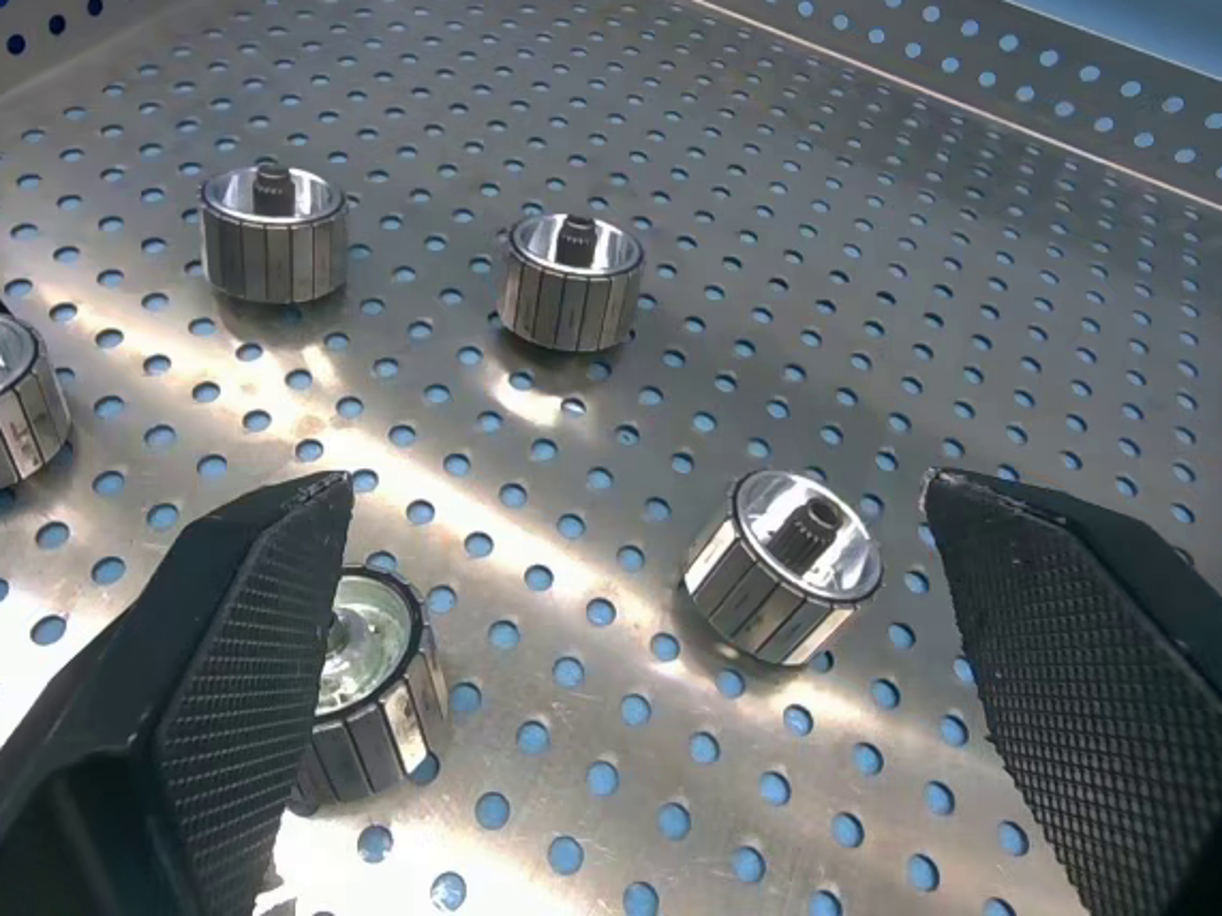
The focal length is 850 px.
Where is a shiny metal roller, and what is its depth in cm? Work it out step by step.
Pixel: (574, 268)
Edge pixels: (505, 277), (638, 288)
Apparent size = √((638 − 505)² + (288 − 277)²) = 133 px
True size ≈ 3.6 cm
Depth = focal length × true size / apparent size = 850 × 3.6 / 133 = 23.0 cm
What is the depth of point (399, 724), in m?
0.143
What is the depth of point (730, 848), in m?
0.165
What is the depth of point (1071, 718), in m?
0.074
